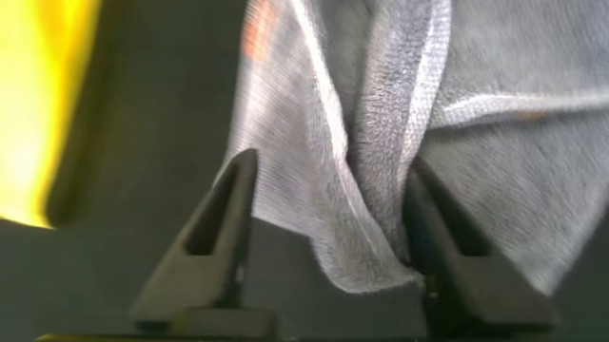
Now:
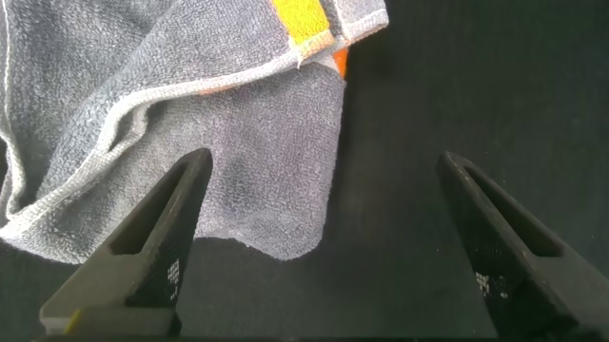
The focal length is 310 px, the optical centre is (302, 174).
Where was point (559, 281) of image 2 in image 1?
on the gripper
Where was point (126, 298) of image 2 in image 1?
on the gripper
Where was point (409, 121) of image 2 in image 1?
out of view
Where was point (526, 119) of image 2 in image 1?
out of view
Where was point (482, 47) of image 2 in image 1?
out of view
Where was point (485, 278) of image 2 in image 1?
on the gripper
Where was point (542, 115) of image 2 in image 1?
out of view
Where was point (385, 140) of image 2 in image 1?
out of view
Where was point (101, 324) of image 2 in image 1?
on the gripper
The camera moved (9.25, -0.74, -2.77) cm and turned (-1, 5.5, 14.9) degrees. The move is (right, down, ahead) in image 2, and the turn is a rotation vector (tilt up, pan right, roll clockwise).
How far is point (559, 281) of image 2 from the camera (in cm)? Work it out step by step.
Match in image 1: it moves with the camera, so can't triangulate
Depth by eye ≈ 7.0 cm
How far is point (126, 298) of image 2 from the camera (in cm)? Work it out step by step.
Match in image 1: it moves with the camera, so can't triangulate
Depth by eye ≈ 6.6 cm
